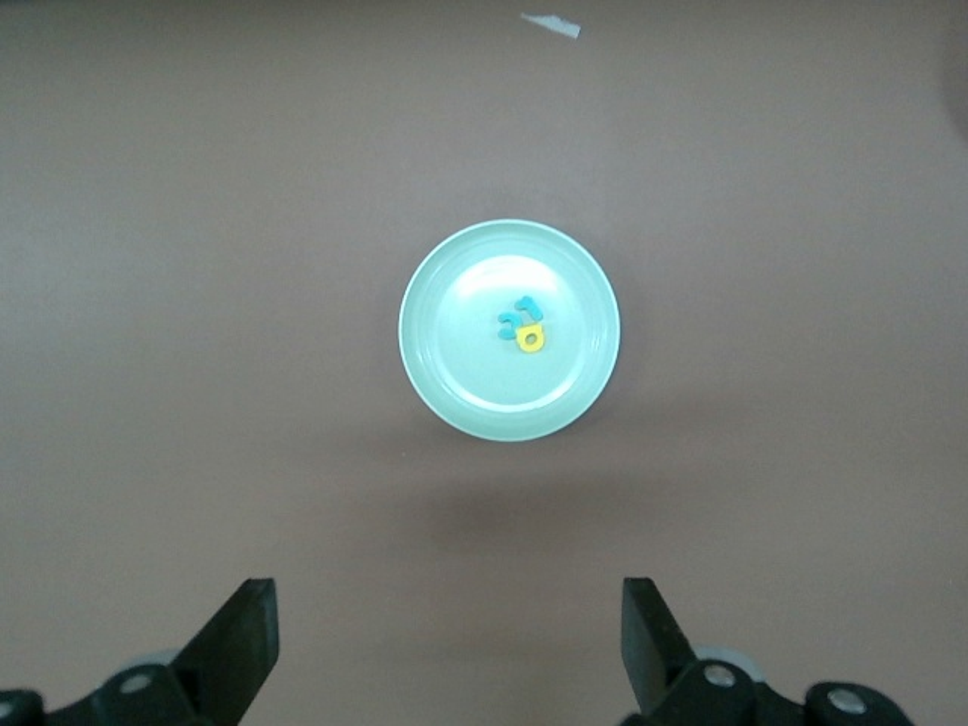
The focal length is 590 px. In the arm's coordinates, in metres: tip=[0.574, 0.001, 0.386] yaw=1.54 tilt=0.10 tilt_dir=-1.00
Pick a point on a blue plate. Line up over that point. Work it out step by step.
Blue plate: at (508, 310)
Spot straight below the gripper: (511, 377)
Error right in the picture ~ -0.002 m
Error up in the picture ~ 0.061 m
Picture right, in the arm's axes = (cos(yaw), sin(yaw)) = (cos(1.54), sin(1.54)) = (0.031, 1.000)
Picture up, in the arm's axes = (-sin(yaw), cos(yaw)) = (-1.000, 0.031)
Move = error right * picture right + error up * picture up = -0.002 * (0.031, 1.000) + 0.061 * (-1.000, 0.031) = (-0.061, 0.000) m
Target = tip + move = (0.574, 0.001) + (-0.061, 0.000) = (0.513, 0.001) m
Distance to move = sqrt((-0.061)**2 + 0.000**2) = 0.061 m
Lined up before the move (within 0.02 m)? 0.061 >= 0.02, so no
